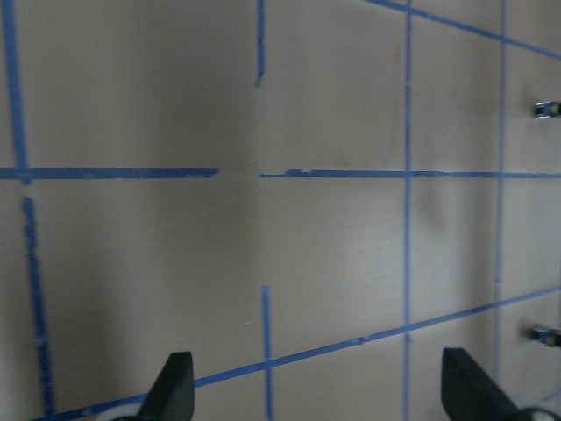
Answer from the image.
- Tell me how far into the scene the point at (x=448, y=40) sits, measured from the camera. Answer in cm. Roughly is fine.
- 63 cm
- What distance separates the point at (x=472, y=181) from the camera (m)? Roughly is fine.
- 0.69 m
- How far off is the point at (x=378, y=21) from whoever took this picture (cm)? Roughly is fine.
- 56 cm
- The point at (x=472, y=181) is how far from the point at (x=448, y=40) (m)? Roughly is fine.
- 0.23 m
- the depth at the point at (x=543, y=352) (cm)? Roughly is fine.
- 86 cm
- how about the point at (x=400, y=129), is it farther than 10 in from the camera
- yes
